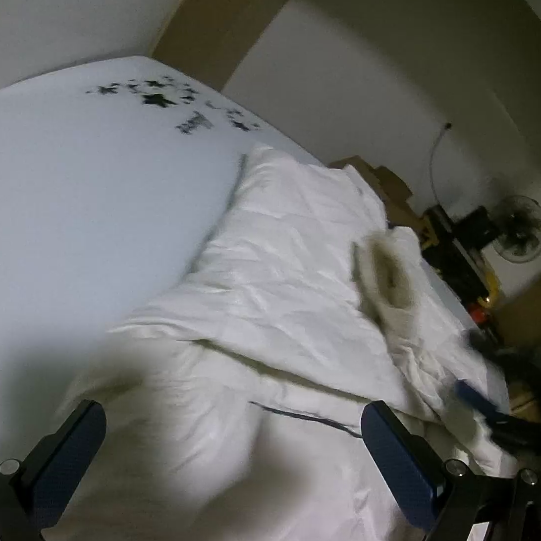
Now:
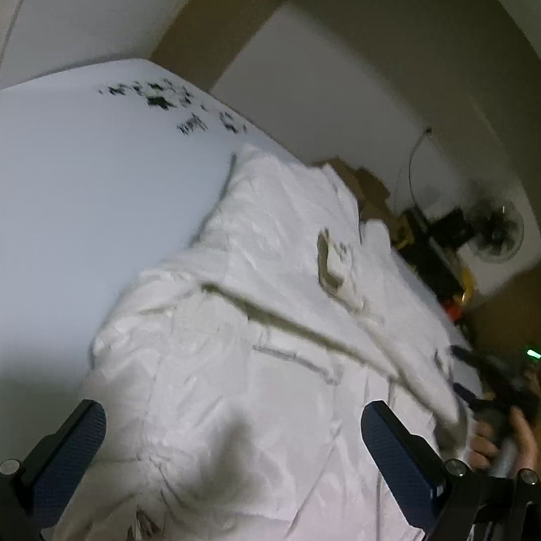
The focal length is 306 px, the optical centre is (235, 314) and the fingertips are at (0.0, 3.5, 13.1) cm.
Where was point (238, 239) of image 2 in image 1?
[243, 270]
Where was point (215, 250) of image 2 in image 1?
[213, 289]
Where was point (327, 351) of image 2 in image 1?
[357, 402]
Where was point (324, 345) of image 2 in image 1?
[353, 395]
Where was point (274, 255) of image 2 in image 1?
[292, 286]
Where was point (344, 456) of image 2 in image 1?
[369, 528]
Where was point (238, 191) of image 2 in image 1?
[247, 201]
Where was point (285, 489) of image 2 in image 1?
out of view
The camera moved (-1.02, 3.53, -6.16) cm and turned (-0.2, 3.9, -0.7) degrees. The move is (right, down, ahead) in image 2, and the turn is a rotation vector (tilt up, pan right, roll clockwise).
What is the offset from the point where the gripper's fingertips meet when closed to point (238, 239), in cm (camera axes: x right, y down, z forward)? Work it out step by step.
Match in image 1: (243, 270)
Lens distortion: small
With the camera's turn undone = (243, 270) rotated by (0.2, -3.9, 0.7) degrees = (223, 269)
Parallax in y = 269 - 239 = 30 px
Pixels from centre = 269 - 314 = -45 px
Depth = (focal length * move down - pixels from centre * move ahead) / parallax = (306 * 3.53 - (-45) * (-6.16)) / 30 = (1080.18 - 277.2) / 30 = 802.98 / 30 = 26.8 cm
Right of the camera = (x - centre x) * depth / focal length = (238 - 235) * 26.8 / 306 = 0.3 cm
Down from the camera = (y - centre y) * depth / focal length = (239 - 314) * 26.8 / 306 = -6.6 cm
Offset = (right, down, depth) - fingertips = (0.3, -6.6, 26.8) - (0.0, 3.5, 13.1) = (0.3, -10.1, 13.7) cm
Between the fingers? no
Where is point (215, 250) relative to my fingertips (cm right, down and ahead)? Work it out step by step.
Match in image 1: (213, 289)
Lens distortion: small
With the camera's turn undone = (213, 289) rotated by (0.2, -3.9, 0.7) degrees = (192, 287)
Parallax in y = 287 - 250 = 37 px
Pixels from centre = 287 - 314 = -27 px
Depth = (focal length * move down - pixels from centre * move ahead) / parallax = (306 * 3.53 - (-27) * (-6.16)) / 37 = (1080.18 - 166.32) / 37 = 913.86 / 37 = 24.7 cm
Right of the camera = (x - centre x) * depth / focal length = (215 - 235) * 24.7 / 306 = -1.6 cm
Down from the camera = (y - centre y) * depth / focal length = (250 - 314) * 24.7 / 306 = -5.2 cm
Offset = (right, down, depth) - fingertips = (-1.6, -5.2, 24.7) - (0.0, 3.5, 13.1) = (-1.6, -8.7, 11.6) cm
Between the fingers? no
